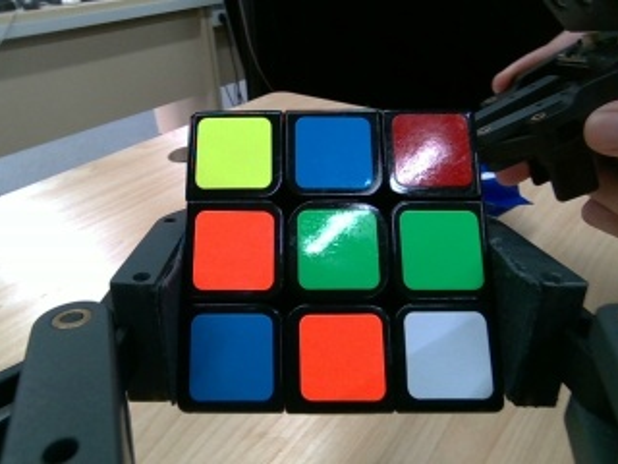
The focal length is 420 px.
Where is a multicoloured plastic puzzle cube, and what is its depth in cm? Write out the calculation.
Location: (337, 256)
Opposite edges: (184, 260), (485, 260)
Span in pixels = 485 - 184 = 301 px
Real span ~ 6.2 cm
Distance from the camera = focal length * real span / span in pixels = 420 * 6.2 / 301 = 8.7 cm
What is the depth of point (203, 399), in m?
0.083
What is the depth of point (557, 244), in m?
0.311
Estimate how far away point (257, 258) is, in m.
0.087
